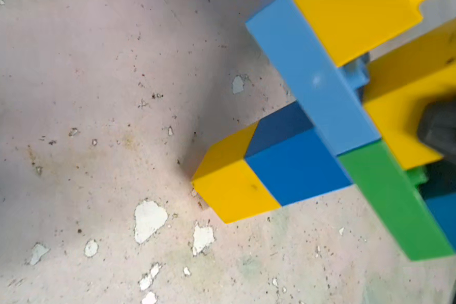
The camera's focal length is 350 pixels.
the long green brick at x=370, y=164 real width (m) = 0.019
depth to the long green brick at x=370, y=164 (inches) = 5.4
